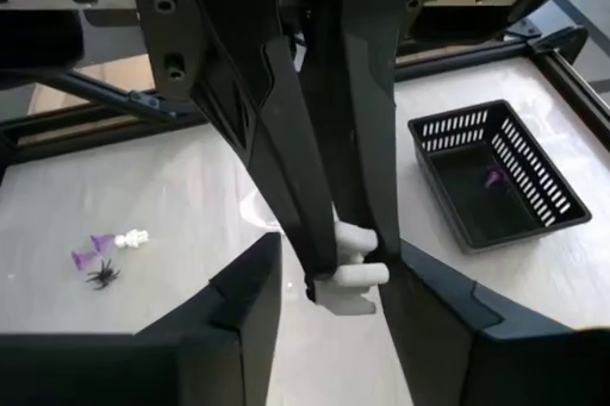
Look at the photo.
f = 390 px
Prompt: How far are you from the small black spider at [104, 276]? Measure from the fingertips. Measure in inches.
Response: Around 14.8 inches to the small black spider at [104, 276].

